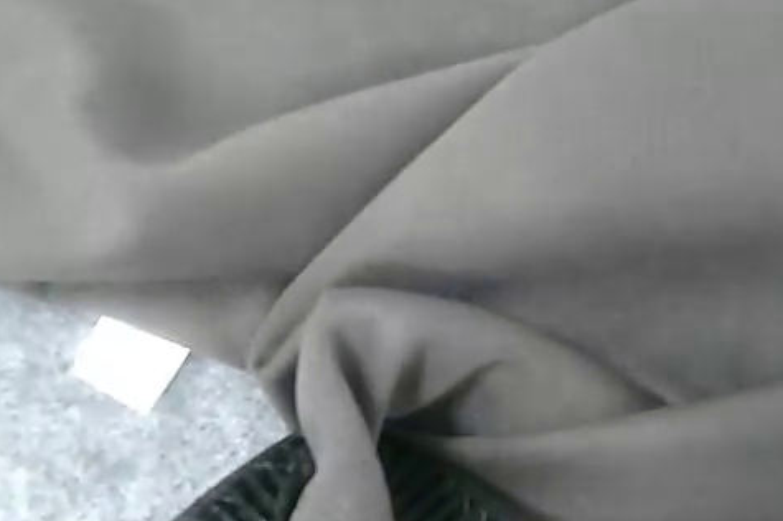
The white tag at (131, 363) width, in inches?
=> approximately 0.6in
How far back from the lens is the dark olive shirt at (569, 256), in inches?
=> approximately 4.7in
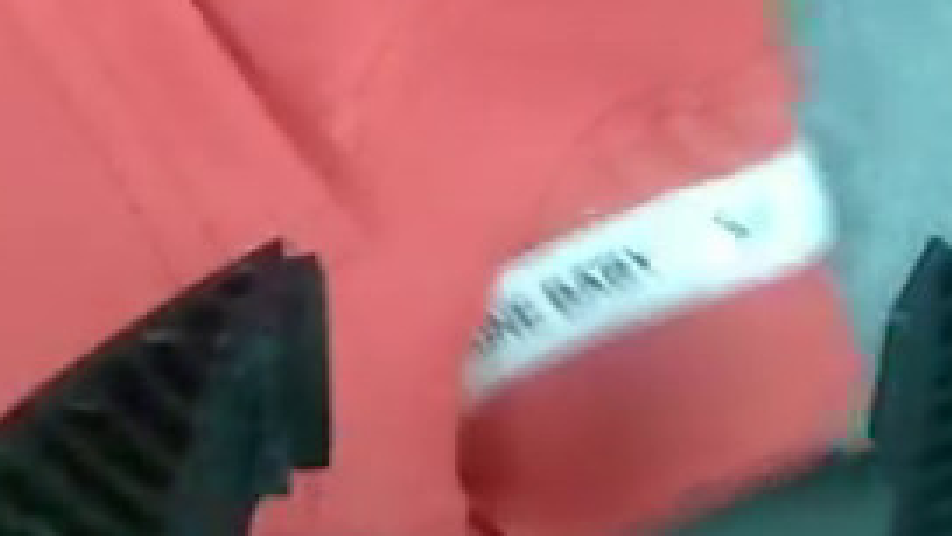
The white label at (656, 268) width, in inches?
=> approximately 0.5in
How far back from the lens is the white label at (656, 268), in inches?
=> approximately 7.1in
